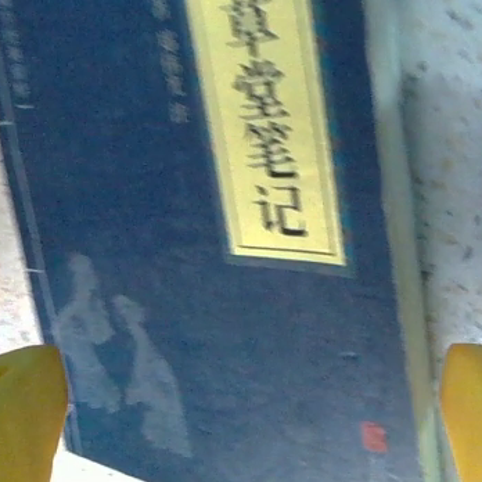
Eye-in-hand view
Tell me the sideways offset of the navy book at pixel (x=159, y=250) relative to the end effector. Left 2.4 cm
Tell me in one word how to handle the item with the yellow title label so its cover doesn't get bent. Gently
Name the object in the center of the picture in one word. Book
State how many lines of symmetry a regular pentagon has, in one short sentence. A regular pentagon has five lines of symmetry.
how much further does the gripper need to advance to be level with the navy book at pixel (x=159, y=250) 5.3 cm
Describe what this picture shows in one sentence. A dark blue book with a yellow title label printed with Chinese characters lies on a pale speckled surface, with yellow gripper fingers at the lower left and right edges.
